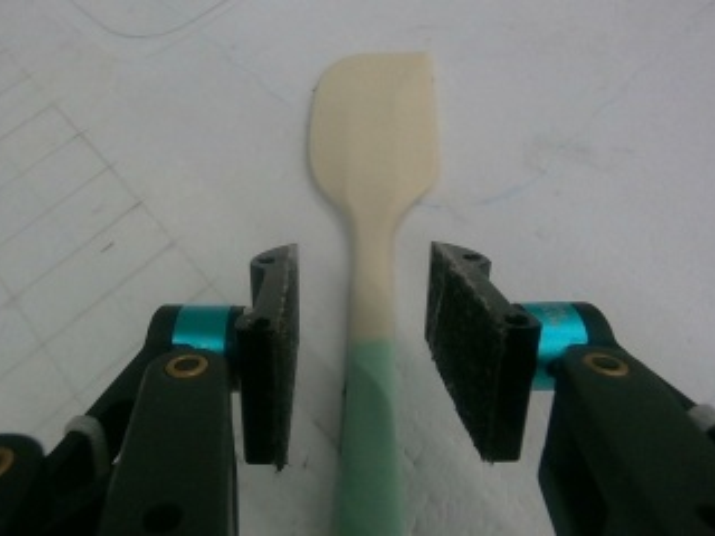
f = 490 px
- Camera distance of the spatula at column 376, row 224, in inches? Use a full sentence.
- The camera is separated from the spatula at column 376, row 224 by 5.9 in.
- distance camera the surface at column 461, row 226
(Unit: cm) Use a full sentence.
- The surface at column 461, row 226 lies at roughly 14.9 cm from the camera.
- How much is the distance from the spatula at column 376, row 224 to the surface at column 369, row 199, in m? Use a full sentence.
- The real-world distance between the spatula at column 376, row 224 and the surface at column 369, row 199 is approximately 0.009 m.
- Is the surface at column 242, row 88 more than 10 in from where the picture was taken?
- nope
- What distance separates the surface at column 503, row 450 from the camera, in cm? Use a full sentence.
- Seen from the camera, the surface at column 503, row 450 lies at a depth of 7.7 cm.
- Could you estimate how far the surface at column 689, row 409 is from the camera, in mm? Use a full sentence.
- The surface at column 689, row 409 sits 66 mm from the camera.
